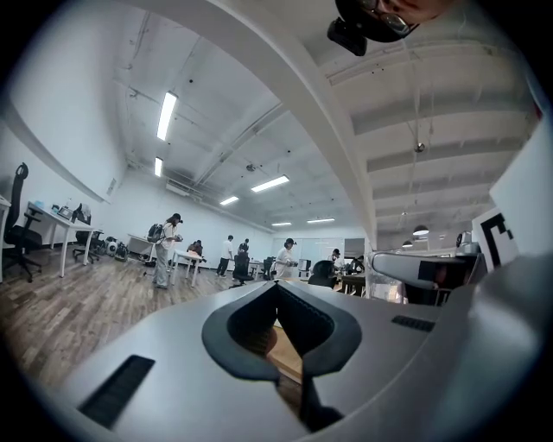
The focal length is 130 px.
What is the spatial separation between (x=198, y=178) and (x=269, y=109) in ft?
11.854

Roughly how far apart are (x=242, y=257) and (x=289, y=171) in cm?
298.7

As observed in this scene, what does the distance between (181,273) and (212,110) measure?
183.19 inches

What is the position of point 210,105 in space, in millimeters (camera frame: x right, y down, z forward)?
(-1234, -2147, 1844)

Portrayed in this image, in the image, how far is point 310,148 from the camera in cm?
290.6

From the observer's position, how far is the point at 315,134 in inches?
39.20

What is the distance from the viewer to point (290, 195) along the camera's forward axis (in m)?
5.241

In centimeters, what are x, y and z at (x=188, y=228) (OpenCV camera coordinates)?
(-367.7, 39.3, 492.0)

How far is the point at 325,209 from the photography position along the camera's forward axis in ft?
19.457

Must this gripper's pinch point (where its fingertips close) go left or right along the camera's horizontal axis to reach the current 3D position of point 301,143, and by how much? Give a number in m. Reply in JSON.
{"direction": "right", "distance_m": 0.608}

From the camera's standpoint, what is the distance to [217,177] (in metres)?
4.564

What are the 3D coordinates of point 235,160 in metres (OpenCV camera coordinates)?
(-1.203, -1.763, 3.607)

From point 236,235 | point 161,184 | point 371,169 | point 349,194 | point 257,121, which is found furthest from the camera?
point 236,235

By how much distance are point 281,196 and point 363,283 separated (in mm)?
4732

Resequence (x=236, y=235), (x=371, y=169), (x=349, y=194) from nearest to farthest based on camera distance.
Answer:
(x=349, y=194)
(x=371, y=169)
(x=236, y=235)

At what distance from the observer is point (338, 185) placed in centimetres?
404.5

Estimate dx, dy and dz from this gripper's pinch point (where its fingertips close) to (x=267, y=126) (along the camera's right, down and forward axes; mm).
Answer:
(-170, -1847, 2098)

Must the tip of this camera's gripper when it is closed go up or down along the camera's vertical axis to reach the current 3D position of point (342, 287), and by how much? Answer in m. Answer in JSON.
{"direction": "down", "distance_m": 0.615}

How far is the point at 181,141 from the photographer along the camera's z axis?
2.693 metres

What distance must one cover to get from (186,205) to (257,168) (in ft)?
11.697

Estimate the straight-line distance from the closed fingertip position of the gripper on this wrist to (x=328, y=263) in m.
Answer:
1.397

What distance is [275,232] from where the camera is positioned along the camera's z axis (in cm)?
702.6

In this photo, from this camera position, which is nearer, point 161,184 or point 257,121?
point 257,121

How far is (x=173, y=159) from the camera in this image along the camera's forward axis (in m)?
3.357

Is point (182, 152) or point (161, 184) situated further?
point (161, 184)

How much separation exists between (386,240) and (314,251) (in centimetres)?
388.2

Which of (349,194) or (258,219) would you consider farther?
(258,219)
